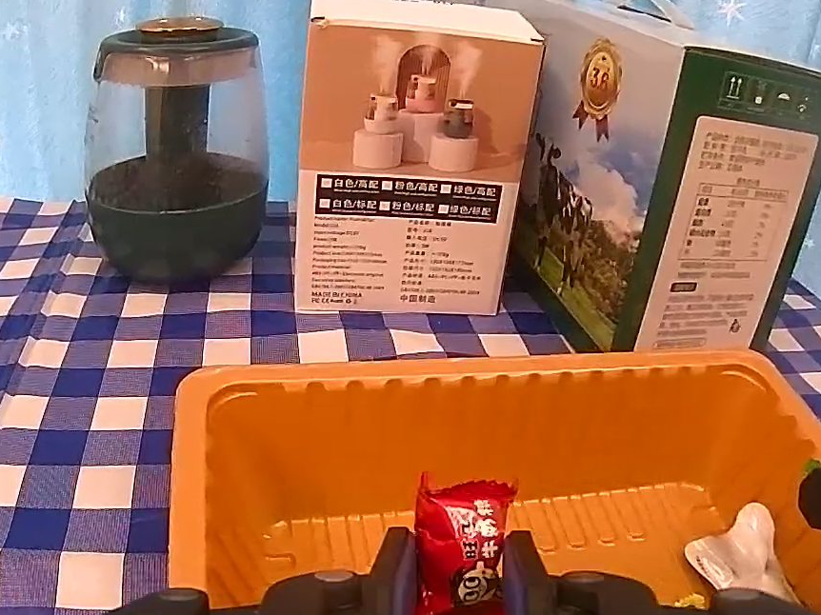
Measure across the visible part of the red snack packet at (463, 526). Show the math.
Actual size ≈ 2.8 cm
Edges: (456, 607), (467, 482)
Size in pixels = √((467 - 456)² + (607 - 482)²) = 125 px
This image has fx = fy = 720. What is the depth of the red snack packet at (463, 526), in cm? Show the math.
Distance = focal length × actual size / size in pixels = 720 × 2.8 / 125 = 16.1 cm
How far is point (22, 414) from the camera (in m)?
0.319
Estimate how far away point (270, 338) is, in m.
0.412
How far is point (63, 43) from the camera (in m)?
0.610
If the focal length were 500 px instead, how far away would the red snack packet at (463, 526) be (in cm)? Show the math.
Distance = focal length × actual size / size in pixels = 500 × 2.8 / 125 = 11.2 cm
